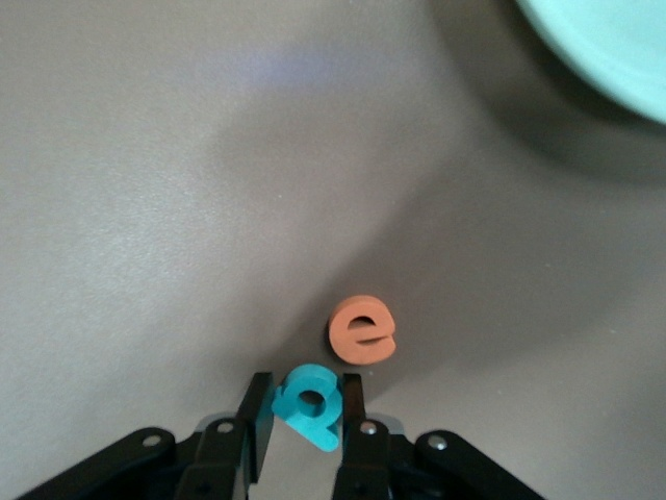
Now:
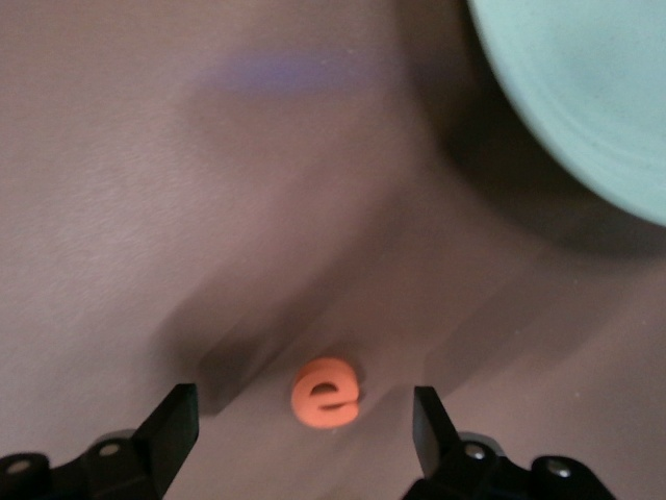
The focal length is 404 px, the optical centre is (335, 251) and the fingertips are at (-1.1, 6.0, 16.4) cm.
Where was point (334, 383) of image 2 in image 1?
[369, 317]
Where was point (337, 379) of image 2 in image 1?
[372, 313]
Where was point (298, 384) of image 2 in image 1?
[334, 320]
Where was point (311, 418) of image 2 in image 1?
[351, 352]
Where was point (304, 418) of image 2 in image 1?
[344, 352]
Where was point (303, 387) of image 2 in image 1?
[339, 322]
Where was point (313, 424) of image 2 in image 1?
[352, 359]
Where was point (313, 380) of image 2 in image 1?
[349, 315]
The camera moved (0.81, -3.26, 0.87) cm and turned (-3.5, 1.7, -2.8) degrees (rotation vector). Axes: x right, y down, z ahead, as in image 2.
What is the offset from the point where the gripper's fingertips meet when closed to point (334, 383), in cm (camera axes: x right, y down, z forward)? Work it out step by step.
Match in image 1: (369, 317)
Lens distortion: small
Without the rotation = (369, 317) rotated by (3.5, -1.7, 2.8) degrees = (354, 293)
Parallax in y = 293 - 383 = -90 px
Pixels from centre = 293 - 251 = 42 px
Depth = (focal length * move down - pixels from centre * move ahead) / parallax = (404 * (-3.26) - 42 * 0.87) / (-90) = (-1317.04 - 36.54) / (-90) = -1353.58 / (-90) = 15.0 cm
Right of the camera = (x - centre x) * depth / focal length = (334 - 335) * 15.0 / 404 = 0.0 cm
Down from the camera = (y - centre y) * depth / focal length = (383 - 251) * 15.0 / 404 = 4.9 cm
Offset = (right, down, depth) - fingertips = (0.0, 4.9, 15.0) - (-1.1, 6.0, 16.4) = (1.1, -1.1, -1.4) cm
Would the fingertips close on that exact spot? maybe
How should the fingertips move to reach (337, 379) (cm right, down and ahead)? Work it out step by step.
Match in image 1: (372, 313)
Lens distortion: small
Without the rotation = (372, 313) rotated by (3.5, -1.7, 2.8) degrees = (357, 289)
Parallax in y = 289 - 379 = -90 px
Pixels from centre = 289 - 251 = 38 px
Depth = (focal length * move down - pixels from centre * move ahead) / parallax = (404 * (-3.26) - 38 * 0.87) / (-90) = (-1317.04 - 33.06) / (-90) = -1350.1 / (-90) = 15.0 cm
Right of the camera = (x - centre x) * depth / focal length = (337 - 335) * 15.0 / 404 = 0.1 cm
Down from the camera = (y - centre y) * depth / focal length = (379 - 251) * 15.0 / 404 = 4.8 cm
Offset = (right, down, depth) - fingertips = (0.1, 4.8, 15.0) - (-1.1, 6.0, 16.4) = (1.2, -1.2, -1.4) cm
Would the fingertips close on that exact spot? maybe
